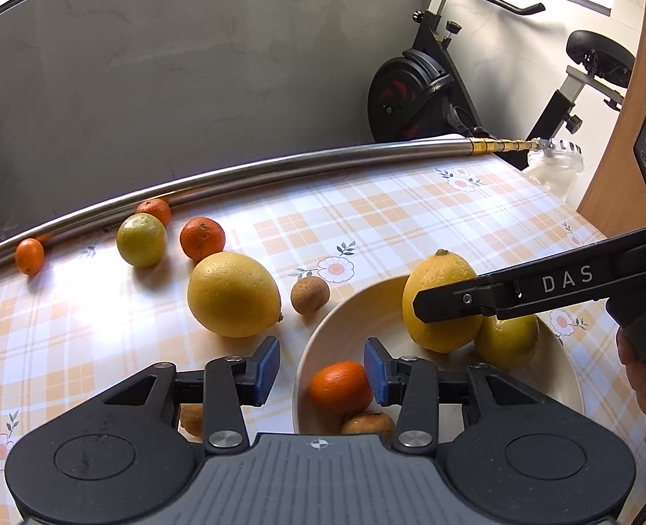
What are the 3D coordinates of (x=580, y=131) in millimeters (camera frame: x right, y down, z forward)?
(781, -401, 682)

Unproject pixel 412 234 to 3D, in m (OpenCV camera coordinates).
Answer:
(0.088, -0.027, 0.308)

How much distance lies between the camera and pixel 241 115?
122.3 cm

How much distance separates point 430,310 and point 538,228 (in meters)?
0.278

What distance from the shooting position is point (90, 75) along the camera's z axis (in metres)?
0.798

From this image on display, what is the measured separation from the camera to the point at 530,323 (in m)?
0.178

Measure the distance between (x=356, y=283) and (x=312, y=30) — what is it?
1280mm

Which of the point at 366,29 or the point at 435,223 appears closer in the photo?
the point at 435,223

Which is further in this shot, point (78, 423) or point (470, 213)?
point (470, 213)

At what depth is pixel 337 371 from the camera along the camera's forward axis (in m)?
0.156

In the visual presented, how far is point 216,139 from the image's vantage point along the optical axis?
1246mm

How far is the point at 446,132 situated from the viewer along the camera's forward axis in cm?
101.3

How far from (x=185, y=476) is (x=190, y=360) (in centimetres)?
16.7

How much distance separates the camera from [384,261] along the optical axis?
28.0 centimetres

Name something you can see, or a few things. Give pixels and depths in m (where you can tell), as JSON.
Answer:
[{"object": "large lemon", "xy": [233, 294], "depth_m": 0.185}, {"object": "small orange mandarin", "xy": [340, 386], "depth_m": 0.150}, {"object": "brown round fruit", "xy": [310, 294], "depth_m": 0.222}, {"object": "smaller yellow-green citrus", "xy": [507, 341], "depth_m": 0.180}, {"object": "cream bowl", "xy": [322, 343], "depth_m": 0.189}, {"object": "tiny kumquat", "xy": [29, 256]}]

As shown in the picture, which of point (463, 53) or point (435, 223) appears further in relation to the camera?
point (463, 53)

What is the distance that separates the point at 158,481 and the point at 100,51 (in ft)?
4.337

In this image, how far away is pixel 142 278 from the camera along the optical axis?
24.8cm
